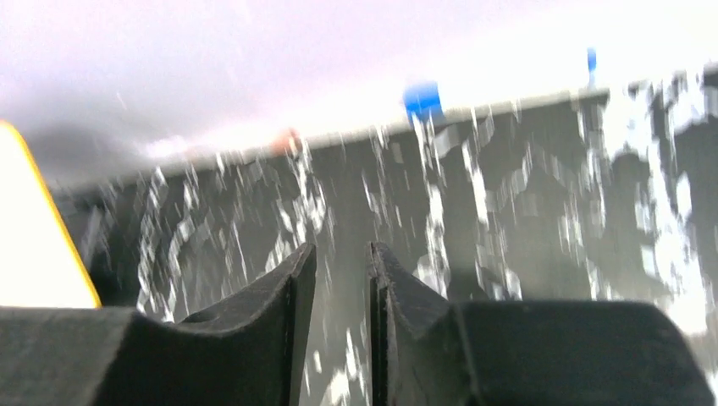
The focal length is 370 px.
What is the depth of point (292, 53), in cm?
28.0
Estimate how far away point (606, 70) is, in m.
0.242
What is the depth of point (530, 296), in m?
0.232
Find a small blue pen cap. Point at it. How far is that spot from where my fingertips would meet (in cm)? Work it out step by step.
Where the fingertips would meet: at (339, 249), depth ≈ 14.9 cm
Small blue pen cap: at (422, 101), depth ≈ 30.2 cm
Ahead = object depth − fingertip depth = 30.2 − 14.9 = 15.3 cm
Right of the fingertips ≈ 6.0 cm
Down from the fingertips ≈ -10.3 cm
Distance = √(ahead² + right² + down²) = √(15.3² + 6.0² + (-10.3)²) = 19.4 cm
